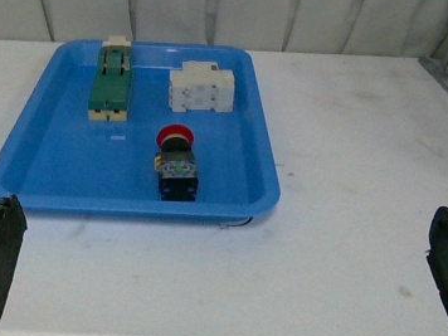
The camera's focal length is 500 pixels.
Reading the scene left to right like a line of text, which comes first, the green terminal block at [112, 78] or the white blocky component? The green terminal block.
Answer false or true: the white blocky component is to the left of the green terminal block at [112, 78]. False.
